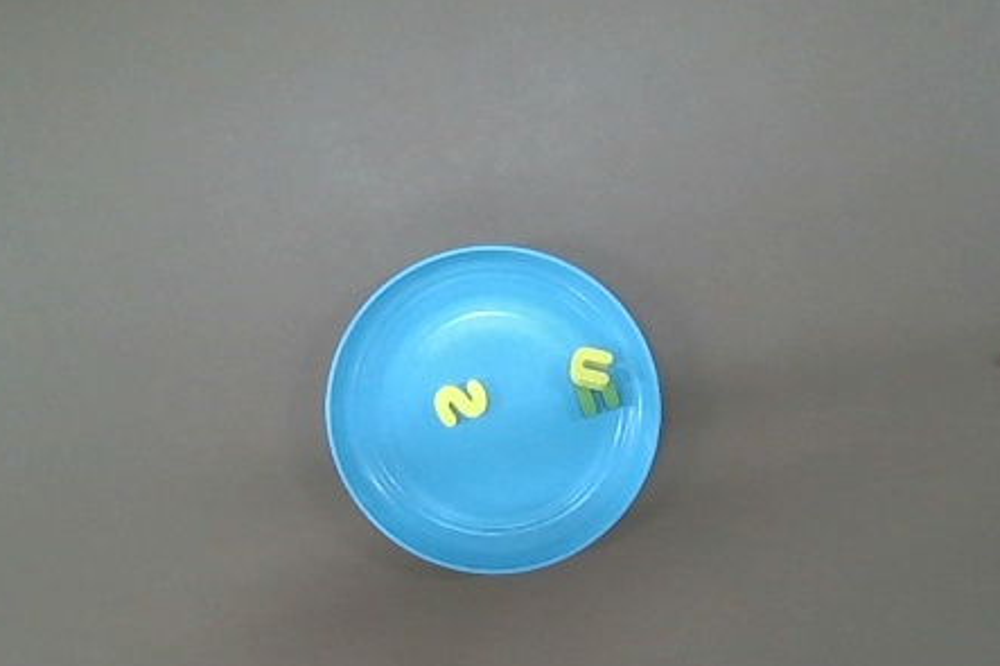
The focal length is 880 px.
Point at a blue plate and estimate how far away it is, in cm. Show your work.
Location: (504, 493)
Edge pixels: (326, 409), (660, 409)
Apparent size = 660 - 326 = 334 px
True size: about 19.8 cm
Distance from the camera = focal length * true size / apparent size = 880 * 19.8 / 334 = 52.2 cm
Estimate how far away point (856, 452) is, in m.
0.541
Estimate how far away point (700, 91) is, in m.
0.512
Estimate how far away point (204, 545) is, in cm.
56.1
